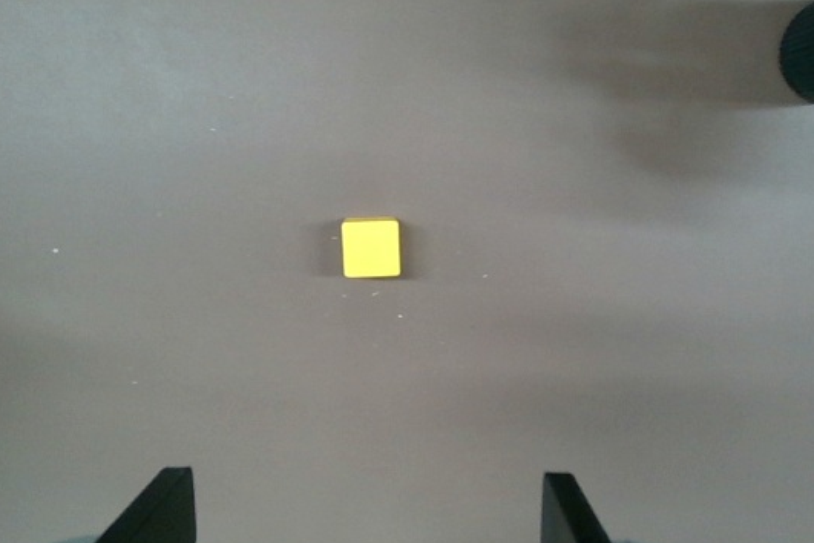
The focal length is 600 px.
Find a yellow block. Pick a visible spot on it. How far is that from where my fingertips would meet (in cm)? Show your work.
Where the fingertips would meet: at (373, 487), depth ≈ 16.4 cm
Yellow block: at (370, 238), depth ≈ 52.9 cm
Ahead = object depth - fingertip depth = 52.9 - 16.4 = 36.5 cm
Right of the fingertips ≈ -2.7 cm
Down from the fingertips ≈ -8.8 cm
Straight-line distance = √(ahead² + right² + down²) = √(36.5² + (-2.7)² + (-8.8)²) = 37.6 cm
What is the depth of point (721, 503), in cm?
64.3
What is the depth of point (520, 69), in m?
0.56
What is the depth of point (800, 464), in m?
0.64
